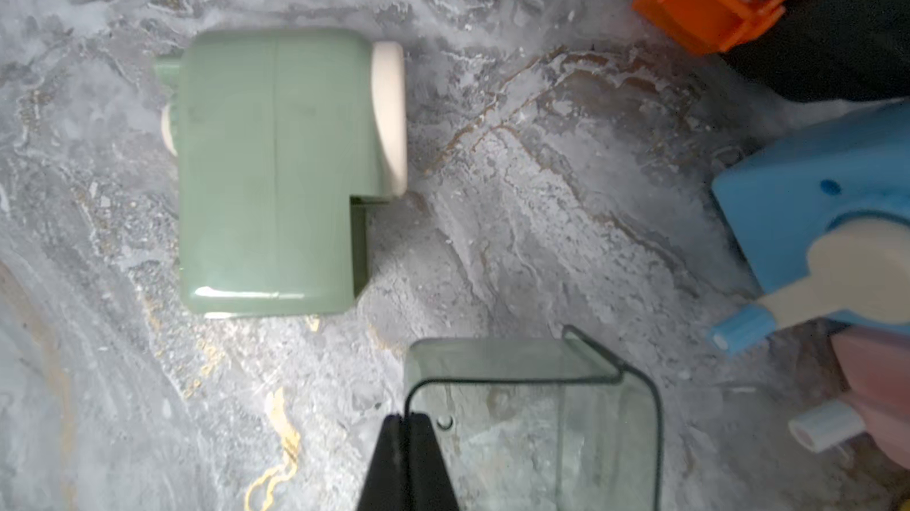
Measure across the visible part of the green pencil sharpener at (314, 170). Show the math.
Real span ≈ 6.2 cm
Opposite edges: (179, 176), (407, 167)
Span in pixels = √((407 - 179)² + (176 - 167)²) = 228 px
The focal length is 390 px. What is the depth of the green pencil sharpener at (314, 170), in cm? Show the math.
Depth = focal length · real span / span in pixels = 390 · 6.2 / 228 = 10.6 cm
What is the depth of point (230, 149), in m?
0.10
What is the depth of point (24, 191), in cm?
15.5
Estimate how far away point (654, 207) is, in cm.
16.4
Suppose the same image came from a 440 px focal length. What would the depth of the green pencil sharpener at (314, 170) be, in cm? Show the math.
Depth = focal length · real span / span in pixels = 440 · 6.2 / 228 = 12.0 cm
